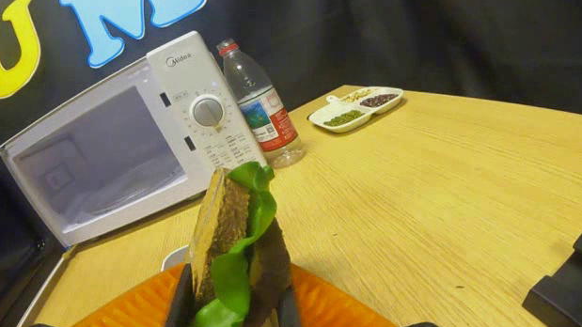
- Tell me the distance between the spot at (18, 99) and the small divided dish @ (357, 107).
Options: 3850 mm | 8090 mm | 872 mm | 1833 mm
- 872 mm
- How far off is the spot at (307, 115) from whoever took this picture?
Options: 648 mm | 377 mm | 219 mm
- 648 mm
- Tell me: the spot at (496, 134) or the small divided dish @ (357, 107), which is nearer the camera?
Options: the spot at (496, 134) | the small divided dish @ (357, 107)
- the spot at (496, 134)
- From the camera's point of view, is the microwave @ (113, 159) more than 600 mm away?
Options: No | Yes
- No
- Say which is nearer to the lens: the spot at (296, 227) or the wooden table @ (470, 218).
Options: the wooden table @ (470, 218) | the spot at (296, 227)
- the wooden table @ (470, 218)
